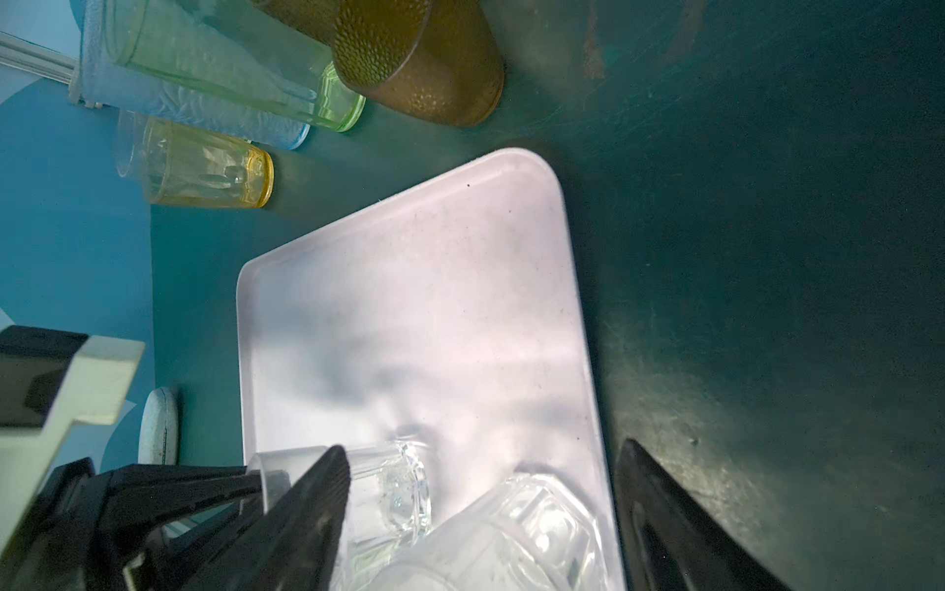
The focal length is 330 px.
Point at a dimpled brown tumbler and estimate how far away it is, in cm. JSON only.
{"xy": [418, 56], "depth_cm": 14.5}
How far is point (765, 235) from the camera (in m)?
0.136
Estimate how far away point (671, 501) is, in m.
0.071
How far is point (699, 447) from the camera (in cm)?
14.6
